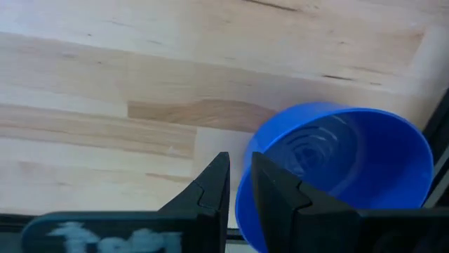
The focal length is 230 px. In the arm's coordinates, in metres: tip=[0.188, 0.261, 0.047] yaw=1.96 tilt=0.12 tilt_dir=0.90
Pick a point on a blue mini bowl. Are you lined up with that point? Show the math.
Blue mini bowl: at (337, 175)
Where the gripper would land: (234, 116)
Gap right in the image ≈ 0.085 m
Gap up in the image ≈ -0.054 m
Image right, in the arm's axes = (cos(yaw), sin(yaw)) = (cos(1.96), sin(1.96)) = (-0.379, 0.925)
Image up, in the arm's axes = (-sin(yaw), cos(yaw)) = (-0.925, -0.379)
Move = gap right · image right + gap up · image up = 0.085 · (-0.379, 0.925) + (-0.054) · (-0.925, -0.379) = (0.018, 0.099) m
Target = tip + move = (0.188, 0.261) + (0.018, 0.099) = (0.206, 0.360) m
Length of the move = √(0.018² + 0.099²) = 0.101 m
Lined up (within 0.02 m)? 0.101 ≥ 0.02, so no
